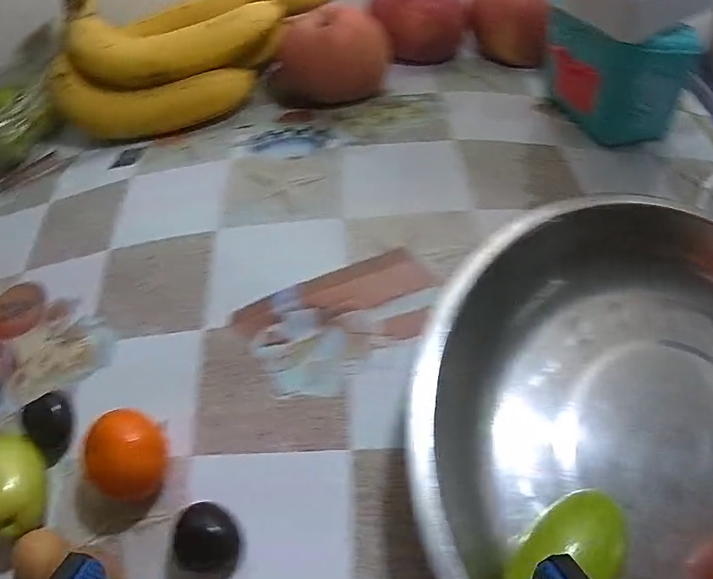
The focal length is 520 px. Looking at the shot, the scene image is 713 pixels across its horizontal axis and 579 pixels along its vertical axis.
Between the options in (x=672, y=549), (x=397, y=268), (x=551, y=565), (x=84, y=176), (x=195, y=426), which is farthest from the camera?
(x=84, y=176)

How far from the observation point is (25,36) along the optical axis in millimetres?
398

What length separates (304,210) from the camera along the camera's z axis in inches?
10.80

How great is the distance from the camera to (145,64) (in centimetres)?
31.3

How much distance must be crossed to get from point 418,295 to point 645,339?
0.109 meters

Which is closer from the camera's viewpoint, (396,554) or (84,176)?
(396,554)

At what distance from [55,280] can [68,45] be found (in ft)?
0.661

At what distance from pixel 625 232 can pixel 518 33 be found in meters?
0.194

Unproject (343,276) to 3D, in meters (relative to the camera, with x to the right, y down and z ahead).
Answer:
(-0.006, -0.006, 0.245)

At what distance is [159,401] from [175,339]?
0.033 meters

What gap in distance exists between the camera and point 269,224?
0.887ft

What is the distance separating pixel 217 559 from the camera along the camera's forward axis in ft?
0.524

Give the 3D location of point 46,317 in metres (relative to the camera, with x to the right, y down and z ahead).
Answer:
(-0.173, 0.008, 0.256)

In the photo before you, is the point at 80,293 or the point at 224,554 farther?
the point at 80,293

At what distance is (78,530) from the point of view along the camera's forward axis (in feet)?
0.593

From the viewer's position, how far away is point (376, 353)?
0.219 m

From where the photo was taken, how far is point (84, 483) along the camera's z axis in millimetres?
194

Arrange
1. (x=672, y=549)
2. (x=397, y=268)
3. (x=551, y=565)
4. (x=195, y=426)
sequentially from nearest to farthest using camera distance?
(x=551, y=565), (x=672, y=549), (x=195, y=426), (x=397, y=268)

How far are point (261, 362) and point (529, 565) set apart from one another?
0.138 m

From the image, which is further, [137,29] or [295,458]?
[137,29]

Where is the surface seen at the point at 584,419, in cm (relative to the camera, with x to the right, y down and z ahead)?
(9.4, 4.9, 19.3)

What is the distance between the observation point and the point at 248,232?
0.268 meters
